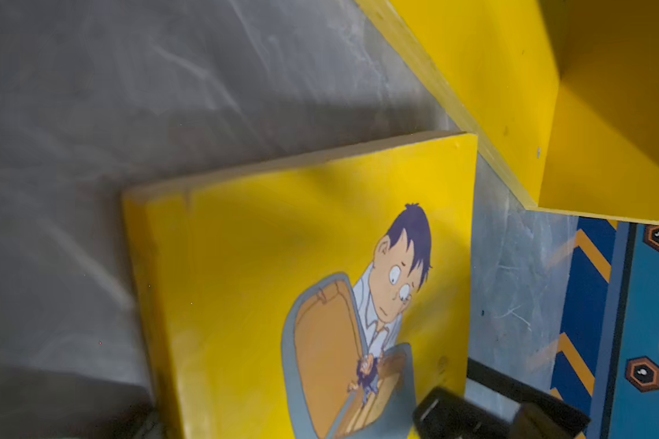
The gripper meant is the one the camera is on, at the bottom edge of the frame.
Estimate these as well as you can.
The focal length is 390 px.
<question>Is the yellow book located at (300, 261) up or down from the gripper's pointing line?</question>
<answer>Up.</answer>
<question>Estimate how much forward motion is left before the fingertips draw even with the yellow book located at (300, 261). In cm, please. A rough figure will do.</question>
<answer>Approx. 3 cm.</answer>
